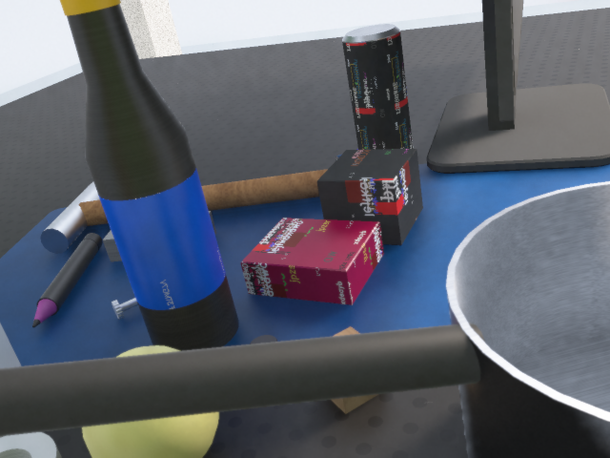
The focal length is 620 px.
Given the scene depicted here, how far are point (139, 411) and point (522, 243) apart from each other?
0.202m

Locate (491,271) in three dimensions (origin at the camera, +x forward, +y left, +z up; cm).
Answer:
(30.2, -9.0, -2.1)

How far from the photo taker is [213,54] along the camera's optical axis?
1384mm

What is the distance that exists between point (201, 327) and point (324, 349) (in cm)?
18.9

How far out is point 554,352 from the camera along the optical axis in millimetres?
339

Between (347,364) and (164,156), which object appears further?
(164,156)

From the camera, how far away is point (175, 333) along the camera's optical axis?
38.7 centimetres

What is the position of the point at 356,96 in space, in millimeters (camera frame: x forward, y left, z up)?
(575, -48, 122)

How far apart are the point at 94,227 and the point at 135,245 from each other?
28.4cm

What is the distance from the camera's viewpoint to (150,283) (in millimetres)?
372

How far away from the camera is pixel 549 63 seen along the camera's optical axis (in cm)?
84.2

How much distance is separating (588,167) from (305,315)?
29.5cm

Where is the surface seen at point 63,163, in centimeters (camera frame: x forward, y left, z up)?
(84.4, 33.2, 9.0)

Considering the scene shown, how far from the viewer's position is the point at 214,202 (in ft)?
1.927

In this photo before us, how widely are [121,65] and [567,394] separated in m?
0.286

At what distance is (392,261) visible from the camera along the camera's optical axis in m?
0.459

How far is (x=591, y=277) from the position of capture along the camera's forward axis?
1.075ft

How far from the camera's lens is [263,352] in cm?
21.3

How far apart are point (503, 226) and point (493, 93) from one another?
351 millimetres
